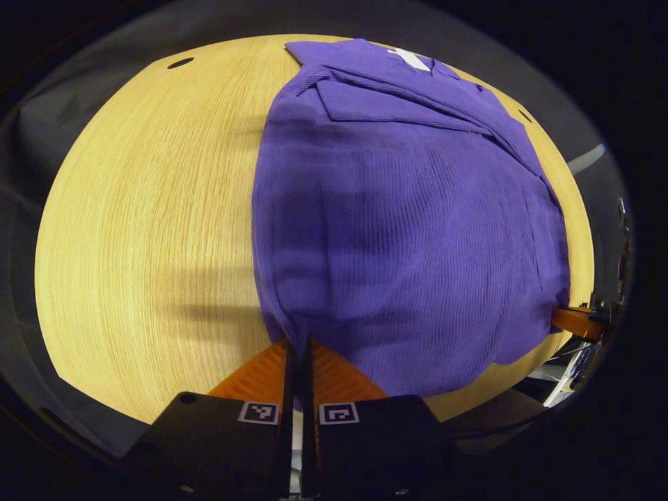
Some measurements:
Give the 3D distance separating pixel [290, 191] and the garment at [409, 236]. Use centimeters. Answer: Roughly 9.3 centimetres
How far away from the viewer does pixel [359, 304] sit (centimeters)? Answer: Roughly 14.3 centimetres
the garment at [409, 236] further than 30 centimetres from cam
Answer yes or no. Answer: No
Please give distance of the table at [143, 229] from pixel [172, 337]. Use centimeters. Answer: Roughly 10.7 centimetres
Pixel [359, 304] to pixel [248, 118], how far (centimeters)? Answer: Roughly 21.3 centimetres
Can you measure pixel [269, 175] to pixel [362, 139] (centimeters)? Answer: Roughly 8.6 centimetres
